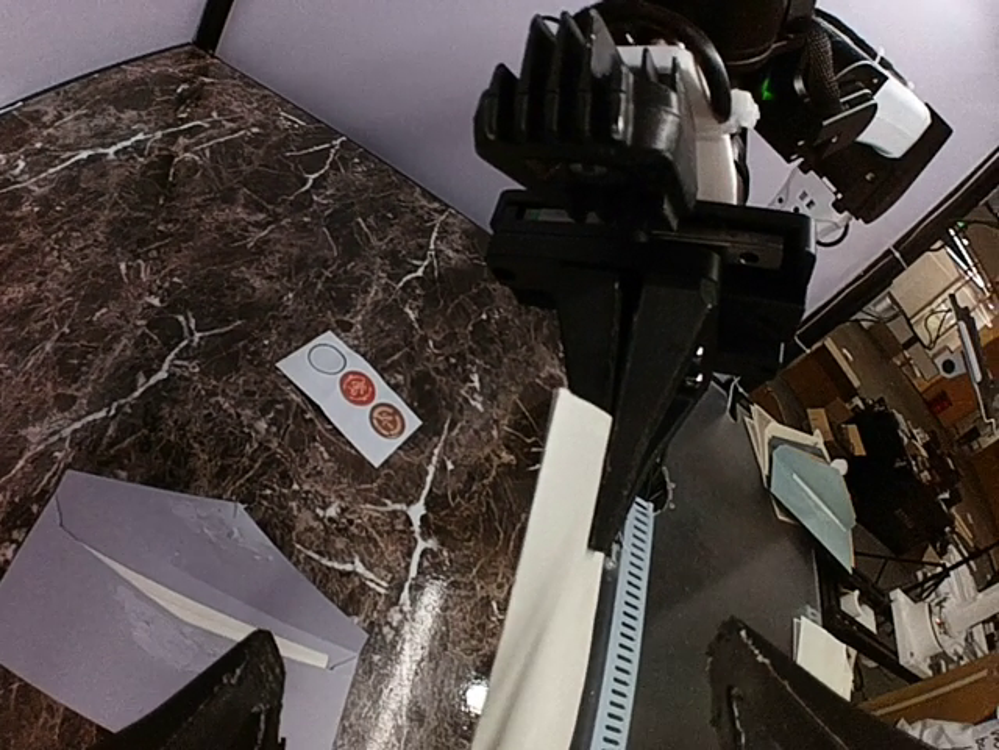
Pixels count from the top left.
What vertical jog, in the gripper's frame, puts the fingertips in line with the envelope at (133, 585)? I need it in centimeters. down: 12.6 centimeters
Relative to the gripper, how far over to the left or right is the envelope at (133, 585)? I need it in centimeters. left: 21.0 centimeters
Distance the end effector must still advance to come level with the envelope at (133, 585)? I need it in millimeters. approx. 116 millimeters
